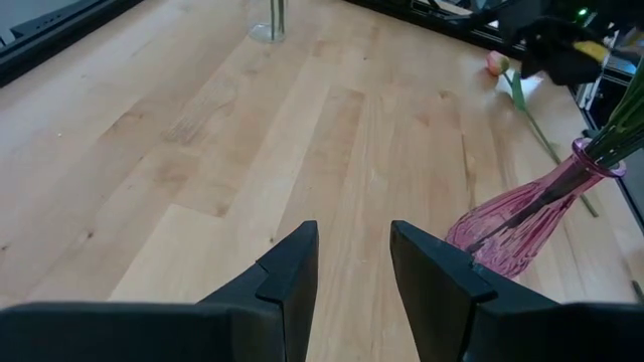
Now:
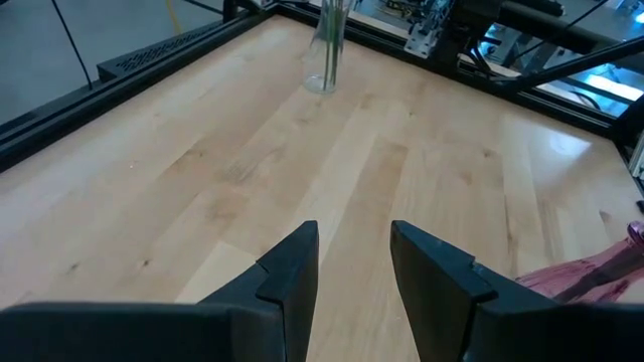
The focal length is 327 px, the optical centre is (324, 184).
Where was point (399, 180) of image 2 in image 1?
[358, 127]
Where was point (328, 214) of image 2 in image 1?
[286, 167]
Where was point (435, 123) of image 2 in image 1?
[391, 67]
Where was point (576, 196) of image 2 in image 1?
[528, 130]
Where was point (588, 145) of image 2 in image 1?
[539, 81]
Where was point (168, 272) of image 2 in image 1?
[117, 241]
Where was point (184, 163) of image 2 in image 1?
[123, 126]
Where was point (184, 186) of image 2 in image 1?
[125, 151]
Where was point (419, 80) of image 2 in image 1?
[372, 24]
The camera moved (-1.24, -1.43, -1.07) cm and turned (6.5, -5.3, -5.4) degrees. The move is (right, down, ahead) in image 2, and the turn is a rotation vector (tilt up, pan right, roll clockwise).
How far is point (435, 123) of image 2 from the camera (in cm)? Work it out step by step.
In image 1: (391, 67)
Lens distortion: small
Without the rotation = (391, 67) rotated by (-6.5, 5.3, 5.4) degrees = (429, 113)
Parallax in y = 113 - 123 = -10 px
Pixels from centre = 113 - 184 = -71 px
Depth = (focal length × move down - pixels from centre × move ahead) / parallax = (327 × (-1.43) - (-71) × (-1.07)) / (-10) = (-467.61 - 75.97) / (-10) = -543.58 / (-10) = 54.4 cm
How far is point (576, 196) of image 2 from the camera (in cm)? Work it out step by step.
In image 1: (528, 130)
Lens distortion: small
Without the rotation = (528, 130) rotated by (-6.5, 5.3, 5.4) degrees = (573, 187)
Parallax in y = 187 - 196 = -9 px, too small to triangulate
Depth ≈ 47.9 cm
